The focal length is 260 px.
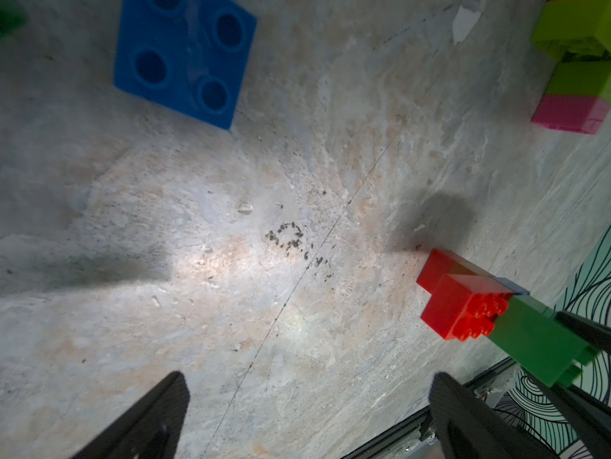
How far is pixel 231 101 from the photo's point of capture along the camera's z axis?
0.271 ft

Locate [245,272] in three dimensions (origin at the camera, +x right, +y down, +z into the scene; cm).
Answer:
(-3.1, 2.1, 13.3)

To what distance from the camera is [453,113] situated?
0.158 meters

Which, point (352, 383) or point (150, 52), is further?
point (352, 383)

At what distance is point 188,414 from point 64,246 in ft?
0.390

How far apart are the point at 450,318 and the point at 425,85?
0.128 meters

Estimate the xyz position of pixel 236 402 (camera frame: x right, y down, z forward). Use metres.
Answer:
(-0.046, 0.110, 0.173)

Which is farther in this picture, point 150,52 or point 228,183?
point 228,183

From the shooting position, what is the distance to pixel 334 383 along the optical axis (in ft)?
0.731

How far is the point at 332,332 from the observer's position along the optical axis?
7.51 inches

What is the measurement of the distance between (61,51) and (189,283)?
0.086 m

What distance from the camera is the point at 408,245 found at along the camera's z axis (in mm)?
191

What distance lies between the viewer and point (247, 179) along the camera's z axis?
4.51 inches

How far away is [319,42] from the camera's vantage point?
10.6 cm

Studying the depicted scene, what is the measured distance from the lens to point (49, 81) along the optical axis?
76 millimetres

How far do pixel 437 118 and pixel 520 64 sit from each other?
0.077 meters

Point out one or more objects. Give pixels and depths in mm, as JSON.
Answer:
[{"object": "loose blue brick", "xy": [185, 59], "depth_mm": 73}, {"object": "red brick", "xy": [458, 306], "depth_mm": 153}]

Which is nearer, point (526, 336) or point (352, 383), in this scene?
point (526, 336)
